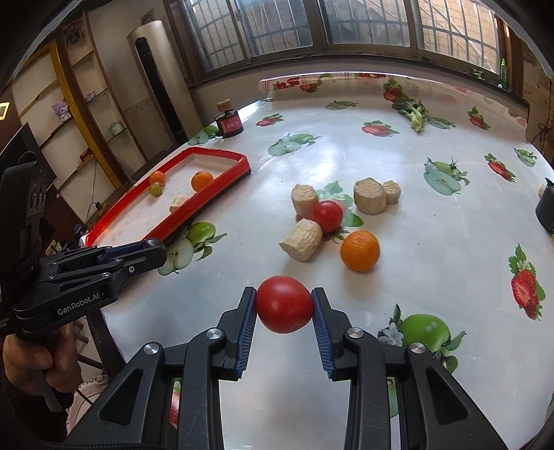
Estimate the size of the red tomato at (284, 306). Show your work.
Physical span ≈ 3.1 cm
Opposite edges: (270, 277), (296, 329)
Span in the image = sqrt((296 - 270)^2 + (329 - 277)^2) = 58 px
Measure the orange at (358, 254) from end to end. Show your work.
Physical span ≈ 3.4 cm
Opposite edges: (351, 269), (369, 232)
Span in the image = sqrt((369 - 351)^2 + (269 - 232)^2) = 41 px
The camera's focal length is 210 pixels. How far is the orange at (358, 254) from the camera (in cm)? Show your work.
Distance from the camera = focal length * physical span / span in the image = 210 * 3.4 / 41 = 17.4 cm
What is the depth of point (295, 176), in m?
0.29
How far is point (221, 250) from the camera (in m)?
0.23
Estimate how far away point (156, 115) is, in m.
1.64
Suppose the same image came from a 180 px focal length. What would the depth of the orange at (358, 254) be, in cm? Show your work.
Distance from the camera = focal length * physical span / span in the image = 180 * 3.4 / 41 = 14.9 cm
